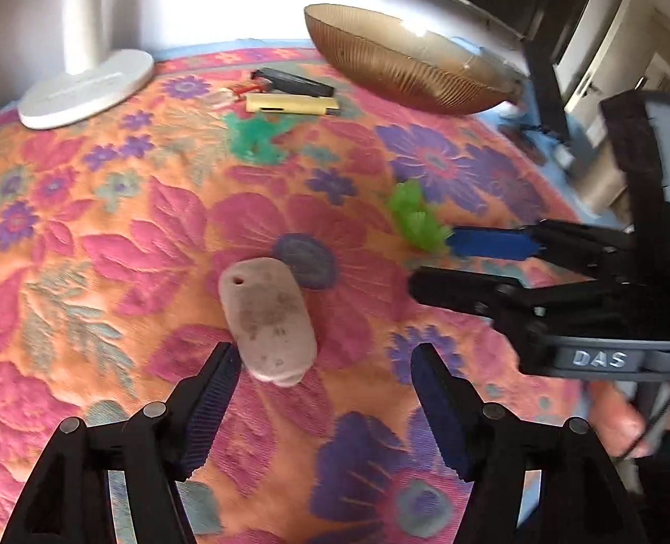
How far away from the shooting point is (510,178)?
279 millimetres

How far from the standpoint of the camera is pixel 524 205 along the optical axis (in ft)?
0.841

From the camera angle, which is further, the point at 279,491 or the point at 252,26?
the point at 252,26

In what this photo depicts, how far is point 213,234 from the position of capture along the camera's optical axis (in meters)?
0.152

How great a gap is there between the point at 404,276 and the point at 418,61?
7.21 inches

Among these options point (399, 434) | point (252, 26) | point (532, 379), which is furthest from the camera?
point (252, 26)

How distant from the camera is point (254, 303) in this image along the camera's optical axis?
0.125 m

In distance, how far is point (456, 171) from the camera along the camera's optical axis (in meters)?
0.250

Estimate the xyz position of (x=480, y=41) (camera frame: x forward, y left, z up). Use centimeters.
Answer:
(60.3, -39.7, 60.9)

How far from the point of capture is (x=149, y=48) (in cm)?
29.0

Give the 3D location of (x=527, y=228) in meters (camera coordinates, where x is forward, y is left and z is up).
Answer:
(0.167, -0.119, 0.026)

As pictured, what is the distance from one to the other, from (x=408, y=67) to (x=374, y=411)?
0.256m

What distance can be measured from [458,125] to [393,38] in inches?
8.23

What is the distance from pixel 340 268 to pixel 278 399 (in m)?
0.073

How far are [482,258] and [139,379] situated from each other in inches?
8.12

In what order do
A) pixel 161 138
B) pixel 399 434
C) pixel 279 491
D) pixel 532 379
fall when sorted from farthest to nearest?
pixel 161 138 > pixel 532 379 > pixel 399 434 > pixel 279 491

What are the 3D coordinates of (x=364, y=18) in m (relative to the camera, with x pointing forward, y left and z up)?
(0.351, -0.048, 0.373)

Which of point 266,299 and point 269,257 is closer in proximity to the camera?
point 266,299

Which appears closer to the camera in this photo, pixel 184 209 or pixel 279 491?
pixel 279 491

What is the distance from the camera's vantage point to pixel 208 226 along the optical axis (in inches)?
6.07

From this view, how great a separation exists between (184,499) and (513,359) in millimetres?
176

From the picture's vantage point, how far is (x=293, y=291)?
0.440 ft

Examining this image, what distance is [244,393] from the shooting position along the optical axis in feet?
0.375
